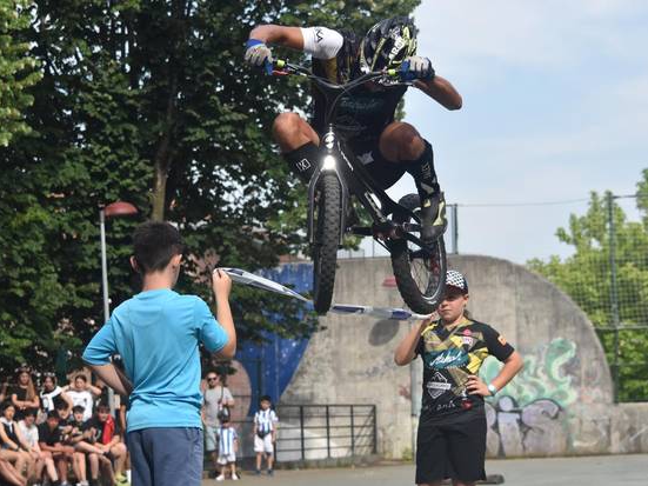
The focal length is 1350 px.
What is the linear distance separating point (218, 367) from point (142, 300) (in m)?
22.7

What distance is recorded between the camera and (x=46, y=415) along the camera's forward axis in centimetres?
2053

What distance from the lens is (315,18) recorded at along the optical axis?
26.5m

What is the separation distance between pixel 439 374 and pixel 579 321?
931 inches

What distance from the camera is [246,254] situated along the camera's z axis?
93.8 ft

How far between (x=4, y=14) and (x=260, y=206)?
29.8 feet

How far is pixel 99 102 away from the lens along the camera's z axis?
87.9 feet

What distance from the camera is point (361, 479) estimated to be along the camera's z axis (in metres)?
24.0

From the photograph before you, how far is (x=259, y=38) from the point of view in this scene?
8.00m

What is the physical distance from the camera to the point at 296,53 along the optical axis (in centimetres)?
2218

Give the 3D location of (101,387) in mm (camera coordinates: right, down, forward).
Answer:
(-3971, 2584, 24022)

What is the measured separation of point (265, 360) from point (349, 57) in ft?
84.4

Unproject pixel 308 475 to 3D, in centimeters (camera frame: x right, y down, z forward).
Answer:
(-30, 458, 2653)

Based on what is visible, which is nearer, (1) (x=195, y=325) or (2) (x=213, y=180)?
(1) (x=195, y=325)

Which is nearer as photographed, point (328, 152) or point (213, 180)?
point (328, 152)

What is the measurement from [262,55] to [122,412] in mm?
14713

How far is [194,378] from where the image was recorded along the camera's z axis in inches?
248

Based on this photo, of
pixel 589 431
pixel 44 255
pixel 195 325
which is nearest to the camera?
pixel 195 325

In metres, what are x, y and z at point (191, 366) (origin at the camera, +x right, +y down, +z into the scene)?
(-0.62, 0.58, 6.29)

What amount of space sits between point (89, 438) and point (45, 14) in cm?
1004

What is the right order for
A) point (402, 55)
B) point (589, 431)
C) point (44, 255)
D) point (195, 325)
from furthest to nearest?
point (589, 431), point (44, 255), point (402, 55), point (195, 325)

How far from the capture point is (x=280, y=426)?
32.7m
